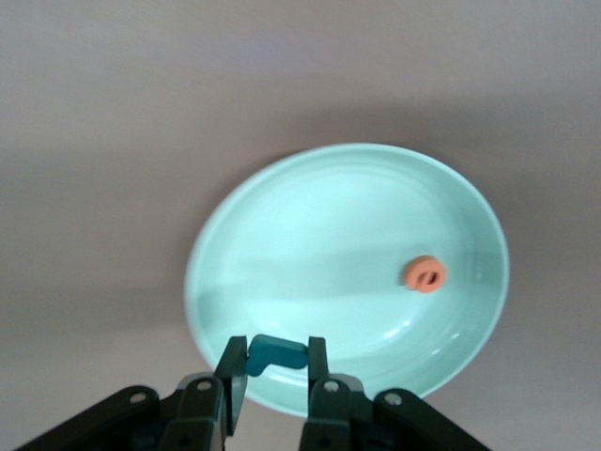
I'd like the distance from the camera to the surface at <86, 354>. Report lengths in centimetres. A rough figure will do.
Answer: 26
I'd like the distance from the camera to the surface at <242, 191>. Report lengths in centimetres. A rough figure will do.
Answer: 20
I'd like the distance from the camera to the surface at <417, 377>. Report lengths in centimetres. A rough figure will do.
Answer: 26
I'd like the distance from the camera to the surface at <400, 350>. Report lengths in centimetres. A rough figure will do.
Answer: 27
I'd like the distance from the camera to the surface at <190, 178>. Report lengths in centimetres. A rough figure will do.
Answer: 22
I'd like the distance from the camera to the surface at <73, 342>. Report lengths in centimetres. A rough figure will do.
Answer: 26
